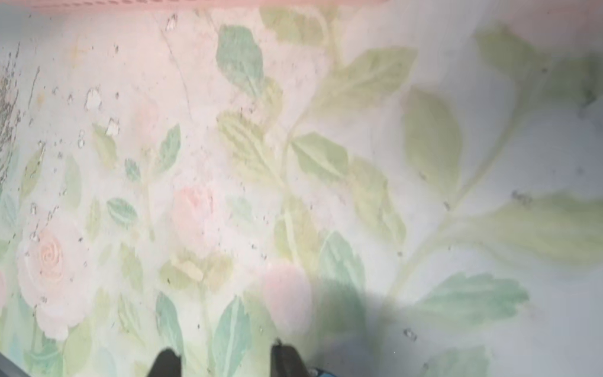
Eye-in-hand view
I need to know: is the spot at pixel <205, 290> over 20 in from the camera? No.
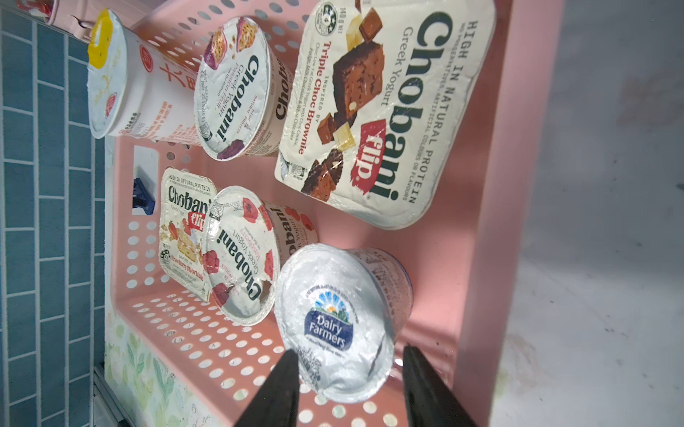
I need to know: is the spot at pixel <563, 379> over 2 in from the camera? Yes.
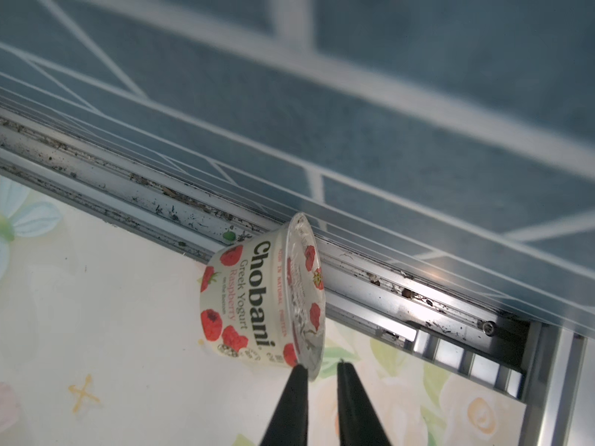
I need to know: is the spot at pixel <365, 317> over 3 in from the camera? Yes.
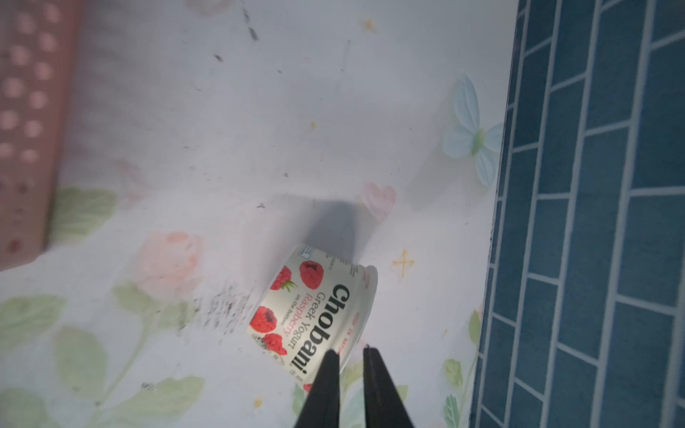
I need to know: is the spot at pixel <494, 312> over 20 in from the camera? No.
